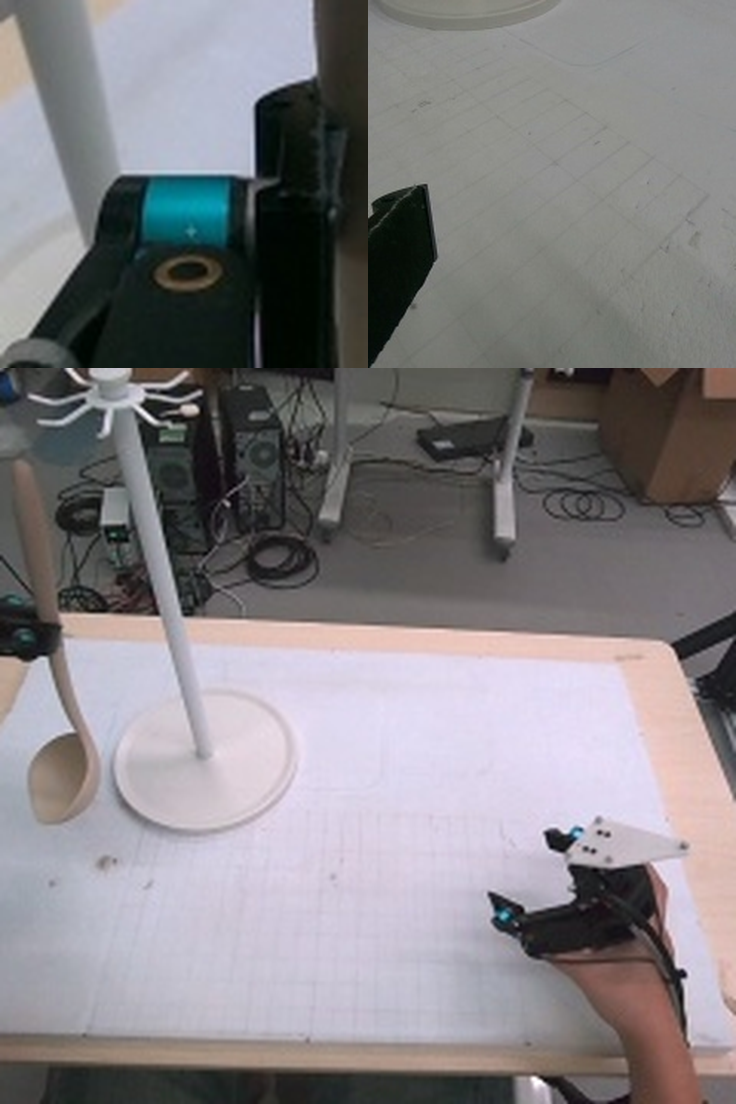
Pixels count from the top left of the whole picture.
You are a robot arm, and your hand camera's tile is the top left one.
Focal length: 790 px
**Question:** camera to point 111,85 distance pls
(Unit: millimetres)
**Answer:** About 535 mm.

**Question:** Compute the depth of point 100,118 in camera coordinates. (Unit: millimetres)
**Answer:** It's about 219 mm away.

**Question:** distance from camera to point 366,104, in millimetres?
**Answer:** Approximately 88 mm.

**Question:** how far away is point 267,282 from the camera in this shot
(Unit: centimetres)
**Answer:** About 7.9 cm from the camera.

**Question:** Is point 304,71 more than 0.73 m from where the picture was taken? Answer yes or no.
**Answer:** no

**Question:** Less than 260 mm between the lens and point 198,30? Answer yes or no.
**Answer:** no

